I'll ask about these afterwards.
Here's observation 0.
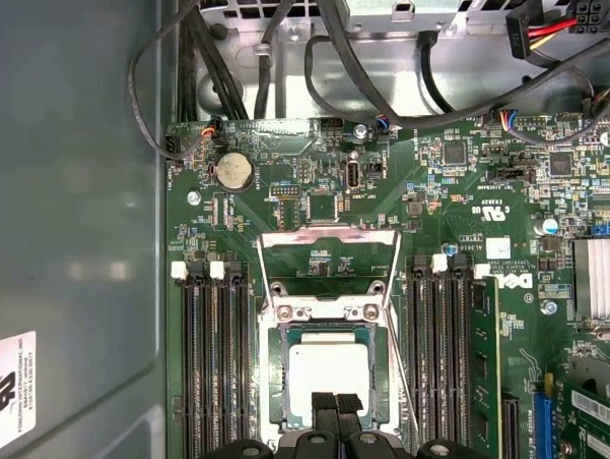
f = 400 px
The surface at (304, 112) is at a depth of 0.243 meters.
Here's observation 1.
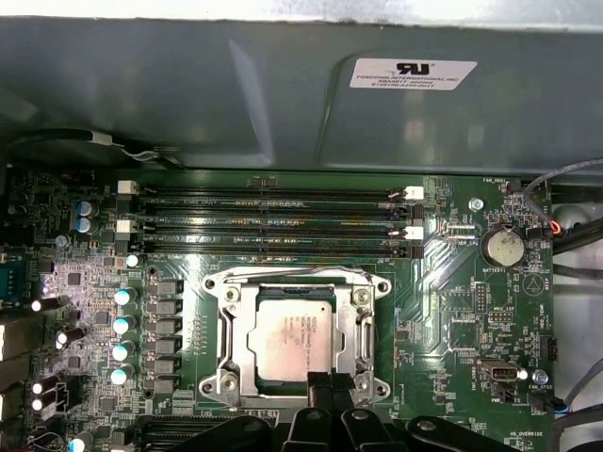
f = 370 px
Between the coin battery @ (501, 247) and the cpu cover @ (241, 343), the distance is 0.149 meters.
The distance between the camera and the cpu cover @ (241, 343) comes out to 0.196 meters.
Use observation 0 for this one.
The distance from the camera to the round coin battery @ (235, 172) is 0.222 meters.
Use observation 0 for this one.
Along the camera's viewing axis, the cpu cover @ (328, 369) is 0.210 meters out.
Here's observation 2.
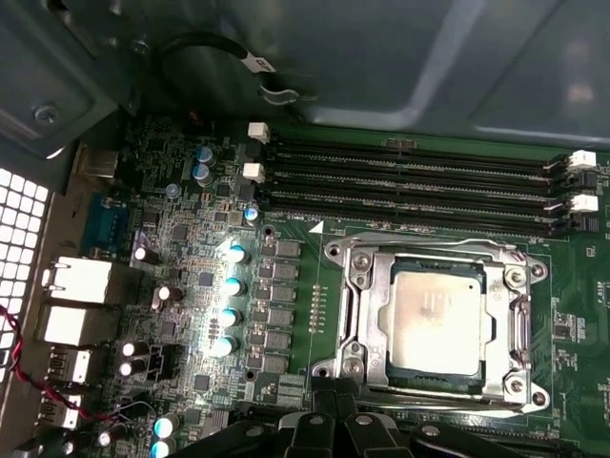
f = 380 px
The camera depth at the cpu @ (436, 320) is 0.163 meters.
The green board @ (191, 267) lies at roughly 0.180 meters from the camera.
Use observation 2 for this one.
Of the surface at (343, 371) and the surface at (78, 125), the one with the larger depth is the surface at (343, 371).
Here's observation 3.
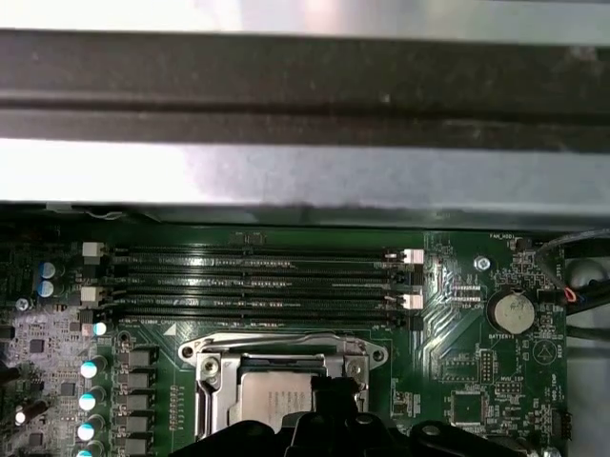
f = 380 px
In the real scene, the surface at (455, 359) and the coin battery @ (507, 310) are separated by 0.035 meters, point to point.
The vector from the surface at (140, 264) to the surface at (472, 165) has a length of 0.177 meters.
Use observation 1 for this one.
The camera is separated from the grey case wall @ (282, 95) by 0.113 meters.
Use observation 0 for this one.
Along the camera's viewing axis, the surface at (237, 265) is 0.210 meters out.
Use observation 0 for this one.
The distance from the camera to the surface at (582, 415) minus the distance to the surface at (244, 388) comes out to -0.041 meters.
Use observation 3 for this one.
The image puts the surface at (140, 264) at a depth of 0.186 meters.
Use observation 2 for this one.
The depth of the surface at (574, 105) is 0.155 meters.
